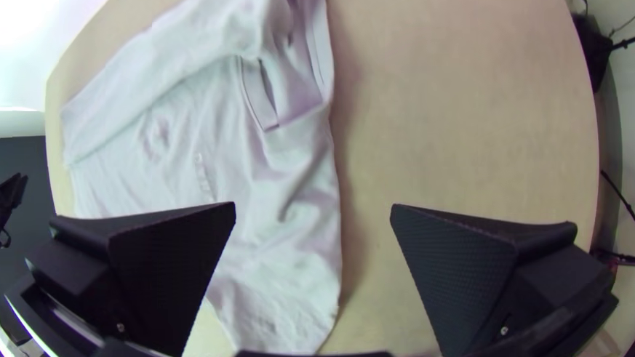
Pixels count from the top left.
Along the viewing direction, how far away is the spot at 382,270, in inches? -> 9.0 in, roughly.
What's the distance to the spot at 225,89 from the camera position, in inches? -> Somewhere near 9.1 in.
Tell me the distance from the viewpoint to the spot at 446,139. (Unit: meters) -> The spot at 446,139 sits about 0.194 m away.
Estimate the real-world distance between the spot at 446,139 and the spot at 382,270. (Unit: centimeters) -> Close to 13.6 cm.
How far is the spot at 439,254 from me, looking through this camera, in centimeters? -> The depth is 7.3 cm.
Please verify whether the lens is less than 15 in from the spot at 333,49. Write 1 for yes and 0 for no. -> 1
